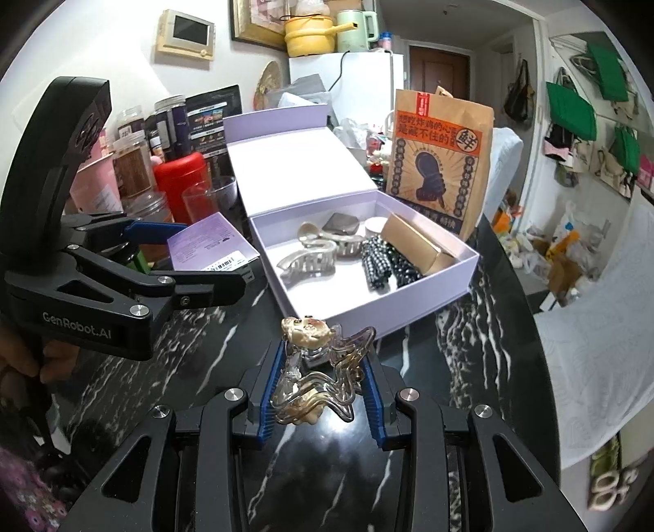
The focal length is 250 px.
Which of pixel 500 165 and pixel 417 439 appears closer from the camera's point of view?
pixel 417 439

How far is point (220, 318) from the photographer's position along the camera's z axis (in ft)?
0.912

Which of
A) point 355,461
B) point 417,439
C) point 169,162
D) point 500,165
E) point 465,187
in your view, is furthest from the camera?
point 500,165

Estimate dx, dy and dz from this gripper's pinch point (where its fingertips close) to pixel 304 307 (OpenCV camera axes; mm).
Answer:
(-21, -4, 154)

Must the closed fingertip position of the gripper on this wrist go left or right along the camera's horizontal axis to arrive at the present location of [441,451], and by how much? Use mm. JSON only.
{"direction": "right", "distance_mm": 31}

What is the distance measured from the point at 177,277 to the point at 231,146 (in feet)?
1.406

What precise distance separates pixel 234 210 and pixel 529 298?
1.469m

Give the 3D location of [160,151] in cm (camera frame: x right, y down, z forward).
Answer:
(-33.6, -26.5, 39.5)

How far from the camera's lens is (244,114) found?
39.7cm

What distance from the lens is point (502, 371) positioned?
0.650ft

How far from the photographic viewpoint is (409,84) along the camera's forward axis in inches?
105.80

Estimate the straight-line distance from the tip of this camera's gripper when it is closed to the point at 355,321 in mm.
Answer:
89

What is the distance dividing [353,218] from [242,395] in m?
0.324

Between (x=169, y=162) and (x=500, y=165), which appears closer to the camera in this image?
(x=169, y=162)

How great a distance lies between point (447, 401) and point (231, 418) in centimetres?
19.6

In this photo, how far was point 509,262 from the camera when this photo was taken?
0.335 m

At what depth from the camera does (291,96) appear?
0.570 meters

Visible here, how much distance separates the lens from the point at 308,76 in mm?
531

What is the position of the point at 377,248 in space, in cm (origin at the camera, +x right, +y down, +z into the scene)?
(6.9, -3.9, 31.0)

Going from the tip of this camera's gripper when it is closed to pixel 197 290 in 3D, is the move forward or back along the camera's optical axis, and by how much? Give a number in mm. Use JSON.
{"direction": "back", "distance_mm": 23}

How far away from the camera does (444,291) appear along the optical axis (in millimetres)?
258

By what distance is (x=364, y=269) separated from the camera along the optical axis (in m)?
0.329

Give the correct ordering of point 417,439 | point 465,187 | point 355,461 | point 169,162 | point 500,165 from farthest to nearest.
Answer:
point 500,165 → point 169,162 → point 465,187 → point 355,461 → point 417,439

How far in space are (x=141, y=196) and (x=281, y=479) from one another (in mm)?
423

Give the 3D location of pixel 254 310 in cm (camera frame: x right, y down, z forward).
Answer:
(-7.9, 3.7, 28.6)

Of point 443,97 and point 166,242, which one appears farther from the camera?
point 443,97

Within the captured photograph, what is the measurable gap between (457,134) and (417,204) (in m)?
0.136
